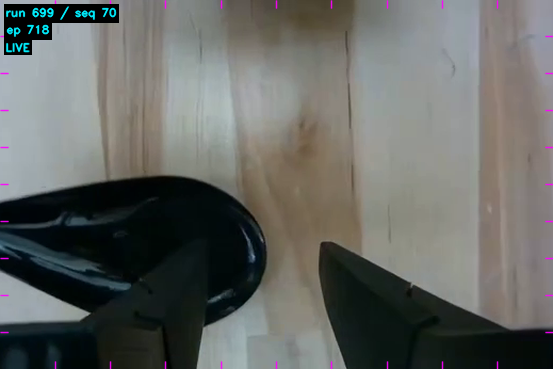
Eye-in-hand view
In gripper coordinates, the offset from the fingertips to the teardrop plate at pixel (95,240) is 5 cm to the left, 1 cm up and 0 cm back.
